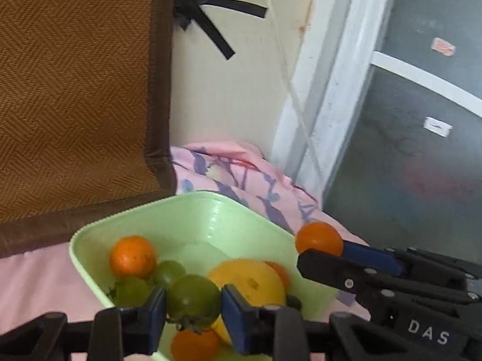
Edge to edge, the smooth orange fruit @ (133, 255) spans 4 cm.
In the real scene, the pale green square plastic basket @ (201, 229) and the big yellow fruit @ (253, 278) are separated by 13 cm, point to point.
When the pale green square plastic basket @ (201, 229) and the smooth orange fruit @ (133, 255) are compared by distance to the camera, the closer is the smooth orange fruit.
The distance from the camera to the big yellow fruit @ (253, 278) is 22 cm.
